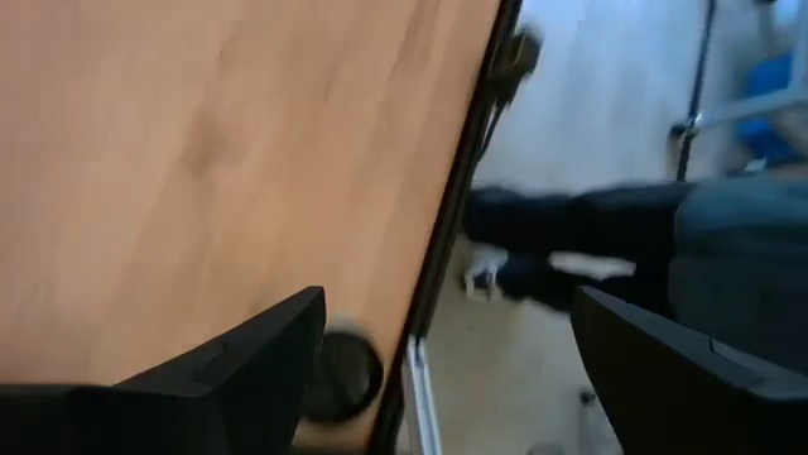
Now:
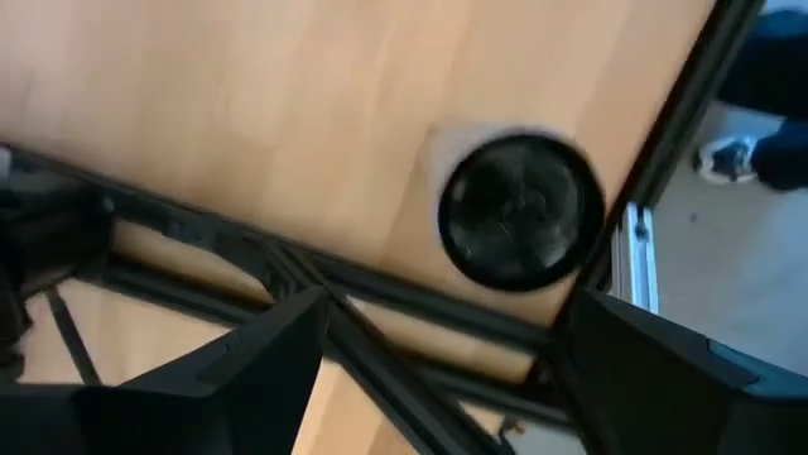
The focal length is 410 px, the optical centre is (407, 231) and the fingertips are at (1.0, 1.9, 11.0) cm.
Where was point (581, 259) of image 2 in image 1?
[377, 392]
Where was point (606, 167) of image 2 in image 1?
[386, 326]
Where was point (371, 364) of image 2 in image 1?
out of view
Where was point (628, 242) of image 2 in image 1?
[411, 368]
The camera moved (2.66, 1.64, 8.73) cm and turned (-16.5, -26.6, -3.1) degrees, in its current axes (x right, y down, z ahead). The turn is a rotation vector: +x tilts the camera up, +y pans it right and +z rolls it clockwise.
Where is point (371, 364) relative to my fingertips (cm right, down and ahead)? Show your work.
Same point in image 1: out of view, so can't triangulate
Estimated depth ~ 21.2 cm
Right of the camera = (x - centre x) * depth / focal length = (371 - 407) * 21.2 / 410 = -1.9 cm
Down from the camera = (y - centre y) * depth / focal length = (364 - 231) * 21.2 / 410 = 6.9 cm
Offset = (right, down, depth) - fingertips = (-1.9, 6.9, 21.2) - (1.0, 1.9, 11.0) = (-2.9, 5.0, 10.2) cm
If I closed now, would that point be between the fingertips? no
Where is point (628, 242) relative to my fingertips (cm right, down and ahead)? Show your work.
Same point in image 1: (411, 368)
Lens distortion: small, but the parallax is too slight for a reliable depth
Estimated depth ~ 28.7 cm
Right of the camera = (x - centre x) * depth / focal length = (628 - 407) * 28.7 / 410 = 15.5 cm
Down from the camera = (y - centre y) * depth / focal length = (242 - 231) * 28.7 / 410 = 0.8 cm
Offset = (right, down, depth) - fingertips = (15.5, 0.8, 28.7) - (1.0, 1.9, 11.0) = (14.5, -1.1, 17.7) cm
If I closed now, would that point be between the fingertips? no
